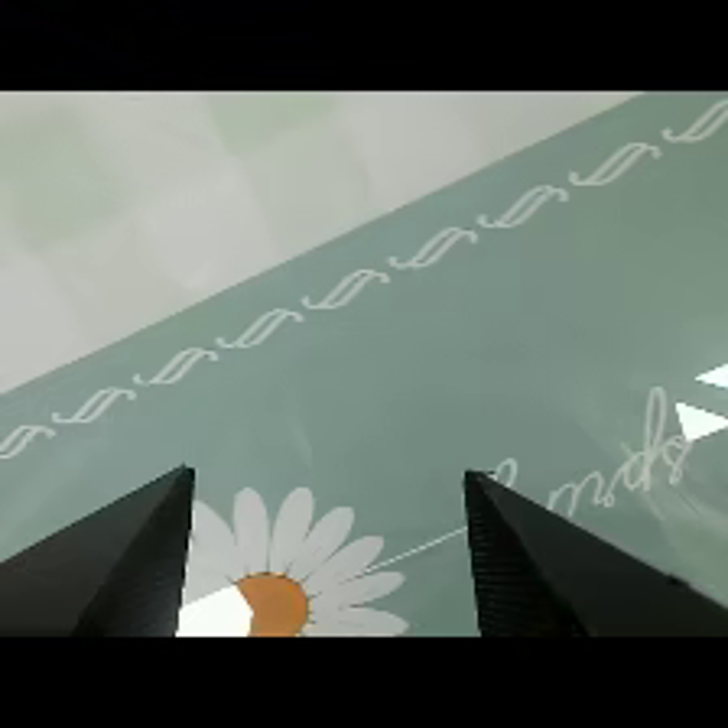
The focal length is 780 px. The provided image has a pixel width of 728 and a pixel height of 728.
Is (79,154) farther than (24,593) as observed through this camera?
Yes

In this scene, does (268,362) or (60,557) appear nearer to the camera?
(60,557)

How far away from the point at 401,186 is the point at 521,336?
0.074 meters

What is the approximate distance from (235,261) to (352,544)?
0.421 ft

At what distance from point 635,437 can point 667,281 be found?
6.5 cm

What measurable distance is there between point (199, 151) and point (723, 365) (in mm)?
216

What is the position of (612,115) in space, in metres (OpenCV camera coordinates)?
(0.095, -0.090, 0.270)

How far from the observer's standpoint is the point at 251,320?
286 mm

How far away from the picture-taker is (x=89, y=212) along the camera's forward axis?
0.266 metres

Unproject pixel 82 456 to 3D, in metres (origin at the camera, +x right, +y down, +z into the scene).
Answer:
(-0.099, 0.031, 0.301)

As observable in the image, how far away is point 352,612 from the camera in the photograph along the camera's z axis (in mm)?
340

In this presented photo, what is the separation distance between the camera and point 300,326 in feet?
0.947

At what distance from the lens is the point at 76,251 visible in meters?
0.271

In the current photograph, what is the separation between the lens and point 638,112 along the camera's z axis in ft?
0.887

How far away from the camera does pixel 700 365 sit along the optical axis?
1.010ft

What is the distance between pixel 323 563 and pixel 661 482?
145 millimetres

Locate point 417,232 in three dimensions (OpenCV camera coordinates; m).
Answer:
(0.028, -0.052, 0.279)

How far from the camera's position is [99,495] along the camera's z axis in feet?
1.008

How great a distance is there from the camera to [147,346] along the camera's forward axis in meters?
0.286

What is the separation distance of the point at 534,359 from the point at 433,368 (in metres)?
0.039

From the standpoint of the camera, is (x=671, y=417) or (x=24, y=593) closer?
(x=24, y=593)
